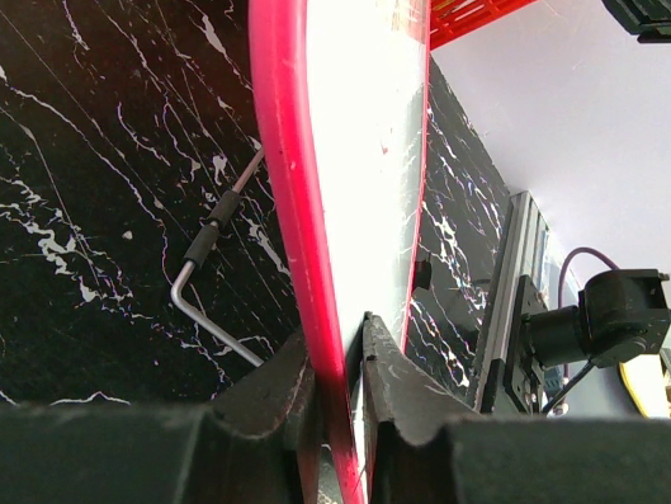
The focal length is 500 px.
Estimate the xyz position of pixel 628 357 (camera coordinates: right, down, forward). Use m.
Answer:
(0.300, 0.108, 0.493)

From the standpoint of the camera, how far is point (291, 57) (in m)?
0.063

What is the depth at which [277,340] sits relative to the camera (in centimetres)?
29.5

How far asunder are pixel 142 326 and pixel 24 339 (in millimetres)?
50

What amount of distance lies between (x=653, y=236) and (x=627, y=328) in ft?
1.190

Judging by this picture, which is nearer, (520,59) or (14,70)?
(14,70)

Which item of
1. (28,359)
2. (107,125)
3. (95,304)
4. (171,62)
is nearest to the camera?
(28,359)

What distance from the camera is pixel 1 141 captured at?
0.215m

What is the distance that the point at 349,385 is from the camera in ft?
0.360

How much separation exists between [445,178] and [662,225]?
1.371ft

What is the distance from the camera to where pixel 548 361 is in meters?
0.548

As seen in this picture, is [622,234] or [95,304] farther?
[622,234]

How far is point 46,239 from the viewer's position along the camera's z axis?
0.215 m

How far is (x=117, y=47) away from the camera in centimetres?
27.7

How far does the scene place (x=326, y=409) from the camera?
10.7cm

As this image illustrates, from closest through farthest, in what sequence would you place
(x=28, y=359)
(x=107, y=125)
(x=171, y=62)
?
(x=28, y=359), (x=107, y=125), (x=171, y=62)

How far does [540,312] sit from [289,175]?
559 mm

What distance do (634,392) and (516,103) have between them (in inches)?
21.41

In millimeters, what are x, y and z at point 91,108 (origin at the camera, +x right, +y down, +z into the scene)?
(-123, -73, 253)

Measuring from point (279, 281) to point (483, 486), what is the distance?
285 millimetres

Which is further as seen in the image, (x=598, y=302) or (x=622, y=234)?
(x=622, y=234)

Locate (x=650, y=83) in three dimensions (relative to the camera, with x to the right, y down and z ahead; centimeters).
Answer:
(41.4, -22.2, 64.0)

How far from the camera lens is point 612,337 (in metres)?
0.489
